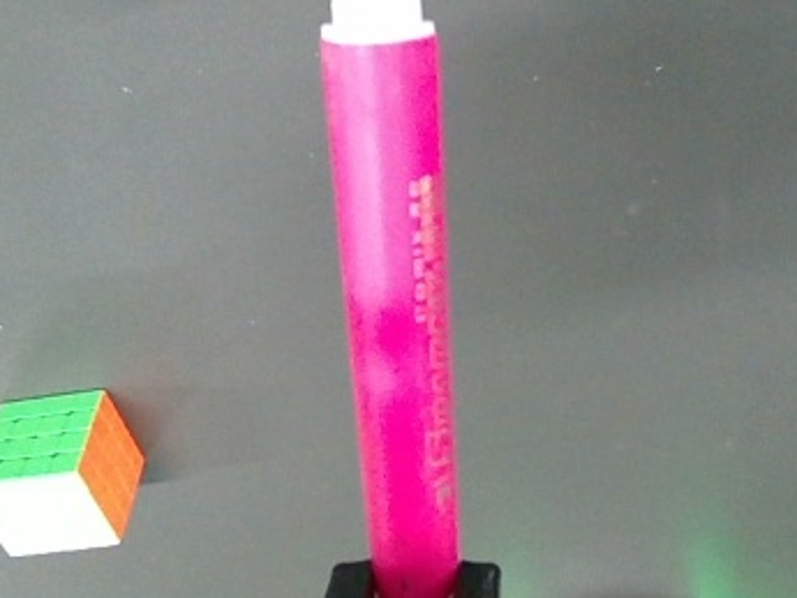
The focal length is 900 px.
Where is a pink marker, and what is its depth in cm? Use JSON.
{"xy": [382, 81], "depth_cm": 11.5}
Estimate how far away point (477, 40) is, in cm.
36.9
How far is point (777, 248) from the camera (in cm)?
44.6
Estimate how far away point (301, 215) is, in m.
0.418
